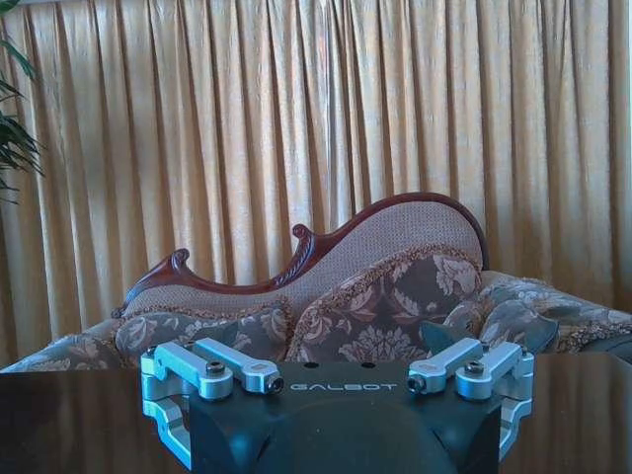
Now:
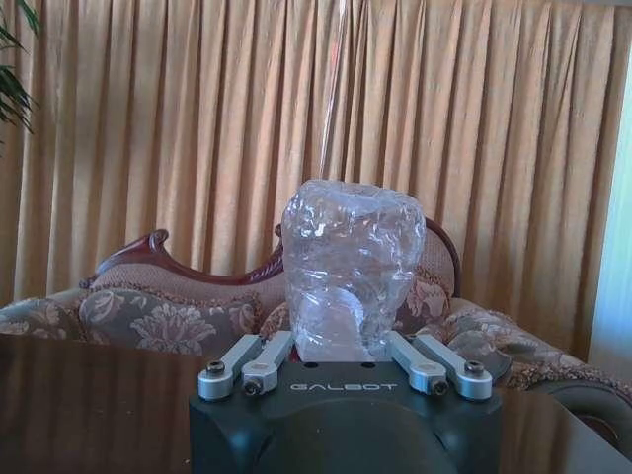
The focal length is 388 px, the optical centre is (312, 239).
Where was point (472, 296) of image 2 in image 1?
[501, 266]
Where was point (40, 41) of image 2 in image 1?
[38, 86]
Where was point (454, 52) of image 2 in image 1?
[444, 24]
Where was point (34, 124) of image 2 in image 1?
[44, 168]
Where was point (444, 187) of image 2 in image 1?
[455, 161]
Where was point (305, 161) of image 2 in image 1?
[311, 159]
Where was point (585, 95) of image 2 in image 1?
[586, 42]
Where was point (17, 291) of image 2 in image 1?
[54, 330]
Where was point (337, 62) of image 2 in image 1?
[327, 55]
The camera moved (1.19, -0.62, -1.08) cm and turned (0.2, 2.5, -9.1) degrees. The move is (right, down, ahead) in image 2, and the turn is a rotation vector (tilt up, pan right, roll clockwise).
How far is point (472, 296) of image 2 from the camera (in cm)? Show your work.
Match in image 1: (501, 266)
Lens distortion: small
Corrected for the turn = (501, 266) rotated by (-0.2, -2.5, 9.1) degrees = (474, 294)
Disparity in x = 474 - 472 = 2 px, too small to triangulate
Estimated depth ≈ 226.6 cm
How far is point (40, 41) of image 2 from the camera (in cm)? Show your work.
Match in image 1: (38, 86)
Lens distortion: small
Corrected for the turn = (38, 86) rotated by (-0.2, -2.5, 9.1) degrees = (41, 39)
Disparity in y = 39 - 41 = -2 px, too small to triangulate
Estimated depth ≈ 222.2 cm
